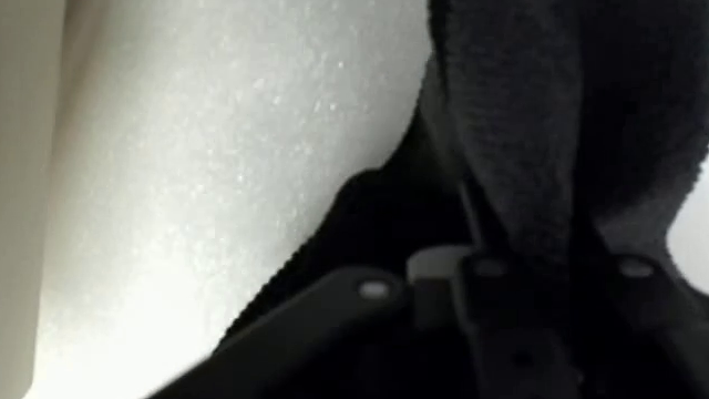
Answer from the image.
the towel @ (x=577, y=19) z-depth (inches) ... 5.3
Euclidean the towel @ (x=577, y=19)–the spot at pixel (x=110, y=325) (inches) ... 7.2
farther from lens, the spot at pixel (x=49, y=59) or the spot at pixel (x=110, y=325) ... spot at pixel (x=110, y=325)
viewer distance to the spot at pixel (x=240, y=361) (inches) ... 4.1
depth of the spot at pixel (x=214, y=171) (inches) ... 9.7
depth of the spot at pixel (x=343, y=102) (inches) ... 9.4
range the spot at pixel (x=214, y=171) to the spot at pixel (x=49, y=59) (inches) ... 2.7
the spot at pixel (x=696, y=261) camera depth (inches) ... 10.0
